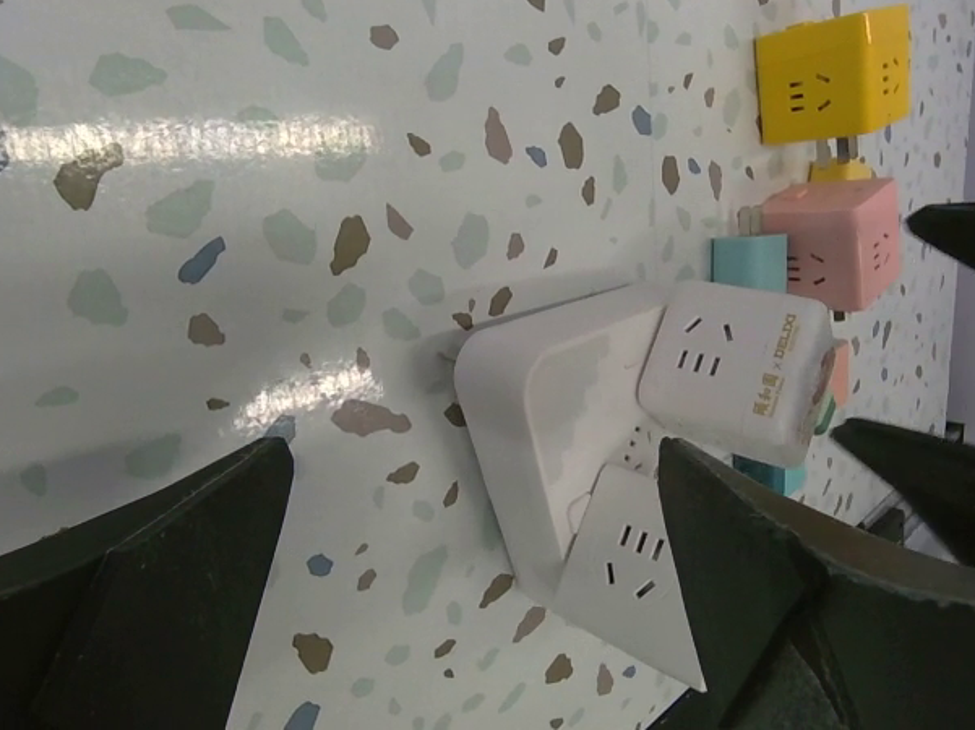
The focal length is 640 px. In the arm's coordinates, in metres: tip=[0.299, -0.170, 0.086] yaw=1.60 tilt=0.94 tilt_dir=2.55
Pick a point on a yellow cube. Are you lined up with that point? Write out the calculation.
Yellow cube: pixel (837, 73)
Where the gripper would land, going straight down: (331, 396)
Gap right in the image ≈ 0.257 m
Gap up in the image ≈ 0.143 m
Image right, in the arm's axes = (cos(yaw), sin(yaw)) = (cos(1.60), sin(1.60)) = (-0.029, 1.000)
Image up, in the arm's axes = (-sin(yaw), cos(yaw)) = (-1.000, -0.029)
Move = gap right · image right + gap up · image up = 0.257 · (-0.029, 1.000) + 0.143 · (-1.000, -0.029) = (-0.150, 0.253) m
New position = tip + move = (0.299, -0.170) + (-0.150, 0.253) = (0.149, 0.083) m
Distance to move = √((-0.150)² + 0.253²) = 0.294 m
Lined up (within 0.02 m)? 0.294 ≥ 0.02, so no
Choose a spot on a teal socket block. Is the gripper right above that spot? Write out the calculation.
Teal socket block: pixel (747, 260)
Where the gripper would land, going straight down: (331, 396)
Gap right in the image ≈ 0.224 m
Gap up in the image ≈ 0.046 m
Image right, in the arm's axes = (cos(yaw), sin(yaw)) = (cos(1.60), sin(1.60)) = (-0.029, 1.000)
Image up, in the arm's axes = (-sin(yaw), cos(yaw)) = (-1.000, -0.029)
Move = gap right · image right + gap up · image up = 0.224 · (-0.029, 1.000) + 0.046 · (-1.000, -0.029) = (-0.052, 0.223) m
New position = tip + move = (0.299, -0.170) + (-0.052, 0.223) = (0.247, 0.053) m
Distance to move = √((-0.052)² + 0.223²) = 0.229 m
Lined up (within 0.02 m)? 0.229 ≥ 0.02, so no
